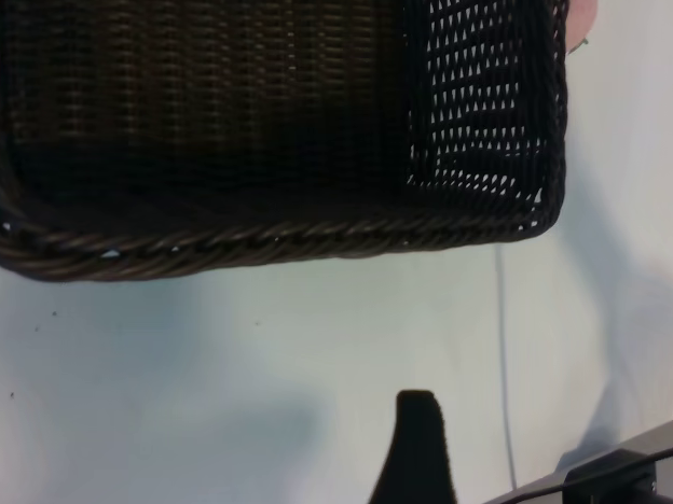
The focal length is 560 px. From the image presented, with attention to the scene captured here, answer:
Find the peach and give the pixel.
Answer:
[582, 19]

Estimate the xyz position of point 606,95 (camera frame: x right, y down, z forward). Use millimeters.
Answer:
(258, -150, 535)

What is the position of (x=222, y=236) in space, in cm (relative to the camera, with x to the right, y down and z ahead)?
(-4.3, -0.6, 21.1)

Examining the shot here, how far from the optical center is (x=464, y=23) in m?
0.33

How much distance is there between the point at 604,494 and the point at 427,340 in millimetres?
246

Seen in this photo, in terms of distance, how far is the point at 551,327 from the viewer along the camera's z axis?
50.5cm

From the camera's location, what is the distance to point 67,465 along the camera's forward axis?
26.6 cm

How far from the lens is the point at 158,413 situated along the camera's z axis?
0.959 feet

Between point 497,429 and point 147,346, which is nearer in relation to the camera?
point 147,346

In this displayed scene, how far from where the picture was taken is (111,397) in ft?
0.91

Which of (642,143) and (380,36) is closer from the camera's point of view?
(380,36)

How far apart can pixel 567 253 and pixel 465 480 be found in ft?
0.73

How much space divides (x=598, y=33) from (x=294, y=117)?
0.36 metres

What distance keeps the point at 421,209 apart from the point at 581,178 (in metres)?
0.31

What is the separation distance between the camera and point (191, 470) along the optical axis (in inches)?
11.93

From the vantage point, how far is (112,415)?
0.28m

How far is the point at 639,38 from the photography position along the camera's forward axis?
1.872 feet
